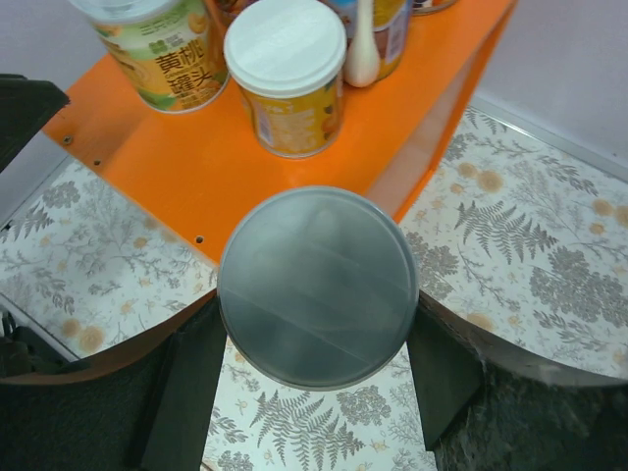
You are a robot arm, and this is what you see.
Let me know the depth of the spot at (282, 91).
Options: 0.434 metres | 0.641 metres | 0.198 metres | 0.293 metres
0.198 metres
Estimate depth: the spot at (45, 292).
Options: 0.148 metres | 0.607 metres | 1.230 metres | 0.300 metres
0.607 metres
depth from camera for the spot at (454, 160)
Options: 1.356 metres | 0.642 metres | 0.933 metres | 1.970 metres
0.642 metres
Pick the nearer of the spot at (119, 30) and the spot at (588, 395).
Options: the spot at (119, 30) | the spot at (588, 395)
the spot at (588, 395)
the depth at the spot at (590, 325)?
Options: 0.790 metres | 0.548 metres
0.548 metres
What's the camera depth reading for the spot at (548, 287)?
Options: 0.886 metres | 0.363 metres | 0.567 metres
0.567 metres
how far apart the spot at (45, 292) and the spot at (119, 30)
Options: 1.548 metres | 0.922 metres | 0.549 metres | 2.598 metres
0.549 metres
